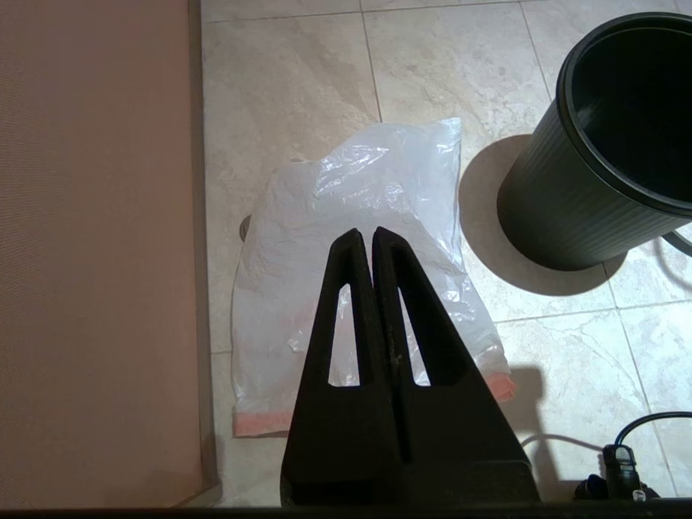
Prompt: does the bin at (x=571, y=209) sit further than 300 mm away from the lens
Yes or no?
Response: Yes

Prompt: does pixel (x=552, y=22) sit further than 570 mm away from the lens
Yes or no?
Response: Yes

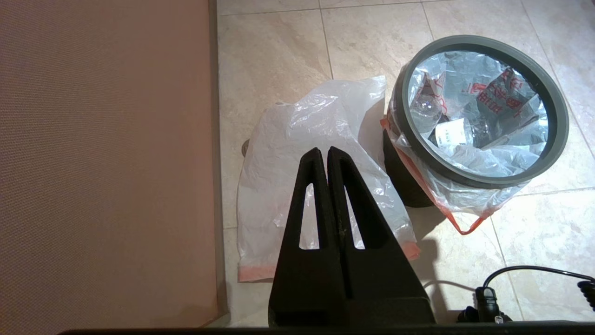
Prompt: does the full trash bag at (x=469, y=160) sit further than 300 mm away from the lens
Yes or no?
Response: Yes

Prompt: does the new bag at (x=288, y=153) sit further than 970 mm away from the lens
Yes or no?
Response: No

